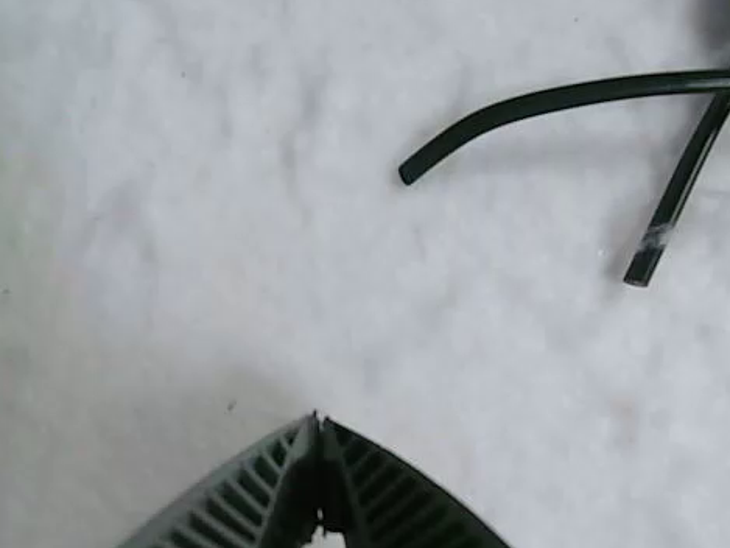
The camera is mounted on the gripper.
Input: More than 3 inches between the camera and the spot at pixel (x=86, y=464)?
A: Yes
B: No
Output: A: Yes
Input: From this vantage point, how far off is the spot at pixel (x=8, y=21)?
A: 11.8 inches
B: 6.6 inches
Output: B: 6.6 inches
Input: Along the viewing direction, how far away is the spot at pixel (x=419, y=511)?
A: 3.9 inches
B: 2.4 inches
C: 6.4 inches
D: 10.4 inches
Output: A: 3.9 inches
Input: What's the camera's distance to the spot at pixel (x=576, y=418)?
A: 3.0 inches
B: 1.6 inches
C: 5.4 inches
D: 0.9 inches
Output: C: 5.4 inches
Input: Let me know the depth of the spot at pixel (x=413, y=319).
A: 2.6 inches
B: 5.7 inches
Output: B: 5.7 inches
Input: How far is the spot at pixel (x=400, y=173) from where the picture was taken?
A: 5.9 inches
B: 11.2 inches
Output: A: 5.9 inches
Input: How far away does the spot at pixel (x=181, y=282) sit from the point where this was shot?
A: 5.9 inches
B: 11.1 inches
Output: A: 5.9 inches
